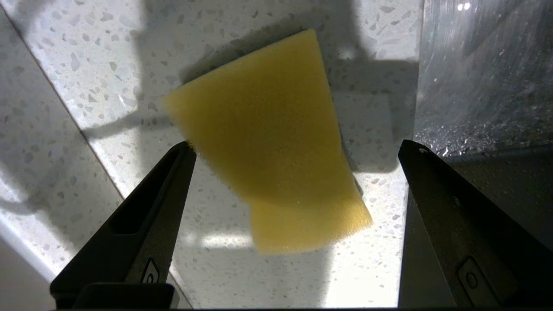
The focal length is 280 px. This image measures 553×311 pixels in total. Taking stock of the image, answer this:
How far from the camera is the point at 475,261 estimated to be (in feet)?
0.231

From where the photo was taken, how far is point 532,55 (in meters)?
0.323

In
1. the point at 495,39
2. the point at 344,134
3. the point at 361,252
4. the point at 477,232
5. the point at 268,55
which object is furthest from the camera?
the point at 495,39

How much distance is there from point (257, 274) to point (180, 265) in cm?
5.2

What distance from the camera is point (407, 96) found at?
0.392 ft

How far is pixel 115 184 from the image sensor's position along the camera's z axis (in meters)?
0.149

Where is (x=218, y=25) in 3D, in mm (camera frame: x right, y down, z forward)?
(-23, -52, 108)

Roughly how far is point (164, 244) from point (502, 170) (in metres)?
0.426

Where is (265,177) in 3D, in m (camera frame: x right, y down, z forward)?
(-0.005, 0.008, 0.123)

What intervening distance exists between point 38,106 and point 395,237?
18.9cm

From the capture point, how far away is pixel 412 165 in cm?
10.4

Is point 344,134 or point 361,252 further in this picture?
point 361,252

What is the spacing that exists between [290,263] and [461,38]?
327mm

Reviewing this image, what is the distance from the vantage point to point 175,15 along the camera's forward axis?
107 mm

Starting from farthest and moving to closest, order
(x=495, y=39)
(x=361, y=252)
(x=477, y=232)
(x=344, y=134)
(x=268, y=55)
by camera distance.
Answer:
(x=495, y=39)
(x=361, y=252)
(x=344, y=134)
(x=268, y=55)
(x=477, y=232)

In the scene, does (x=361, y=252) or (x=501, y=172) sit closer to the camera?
(x=361, y=252)

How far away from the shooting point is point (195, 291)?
203mm

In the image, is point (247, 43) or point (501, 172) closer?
point (247, 43)

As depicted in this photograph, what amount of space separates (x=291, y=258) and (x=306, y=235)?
0.046 meters

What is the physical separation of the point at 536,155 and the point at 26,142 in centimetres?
51.0

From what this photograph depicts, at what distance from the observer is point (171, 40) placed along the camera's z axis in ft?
0.363

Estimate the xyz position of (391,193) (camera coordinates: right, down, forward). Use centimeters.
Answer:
(6.1, 1.8, 14.8)

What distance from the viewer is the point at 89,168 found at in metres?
0.134
